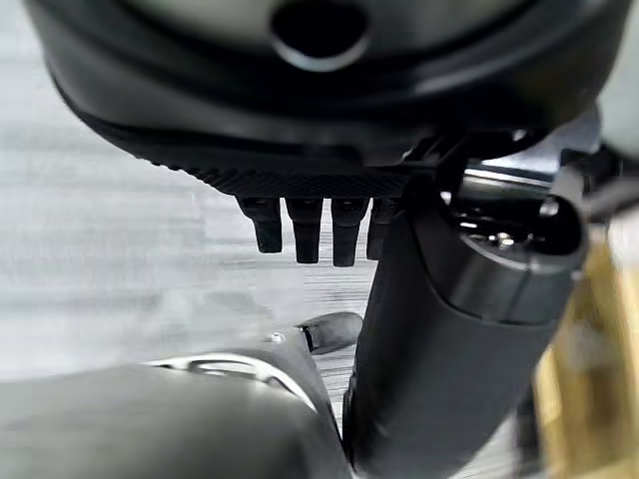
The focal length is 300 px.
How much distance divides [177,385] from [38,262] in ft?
1.67

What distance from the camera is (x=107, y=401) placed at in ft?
0.50

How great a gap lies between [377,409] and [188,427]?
103mm

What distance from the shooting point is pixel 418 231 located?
0.190ft

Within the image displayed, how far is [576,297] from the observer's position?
56.2 centimetres

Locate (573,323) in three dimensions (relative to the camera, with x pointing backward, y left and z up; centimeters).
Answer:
(-56.4, -44.2, -13.6)

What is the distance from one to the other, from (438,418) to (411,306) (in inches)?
1.34

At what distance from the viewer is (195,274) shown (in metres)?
0.53

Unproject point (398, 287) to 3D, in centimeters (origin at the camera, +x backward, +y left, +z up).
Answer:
(-6.4, -1.3, -0.8)

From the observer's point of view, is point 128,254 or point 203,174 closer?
point 203,174

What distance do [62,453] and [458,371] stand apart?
0.16 metres

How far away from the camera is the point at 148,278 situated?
1.684 feet

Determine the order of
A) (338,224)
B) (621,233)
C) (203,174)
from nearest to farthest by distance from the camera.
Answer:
(203,174) → (338,224) → (621,233)

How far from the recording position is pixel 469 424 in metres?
0.08

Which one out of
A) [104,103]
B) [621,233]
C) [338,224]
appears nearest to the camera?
[104,103]

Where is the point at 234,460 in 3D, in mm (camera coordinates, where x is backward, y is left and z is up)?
(-117, 40, -82)

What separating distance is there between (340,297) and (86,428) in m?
0.46

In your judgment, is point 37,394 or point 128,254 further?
point 128,254

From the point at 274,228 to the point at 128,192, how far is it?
511 millimetres

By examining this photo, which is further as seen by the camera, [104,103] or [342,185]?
[342,185]

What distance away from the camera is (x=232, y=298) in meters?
0.54

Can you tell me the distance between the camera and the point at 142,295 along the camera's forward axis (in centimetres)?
50.7

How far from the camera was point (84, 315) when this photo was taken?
483mm
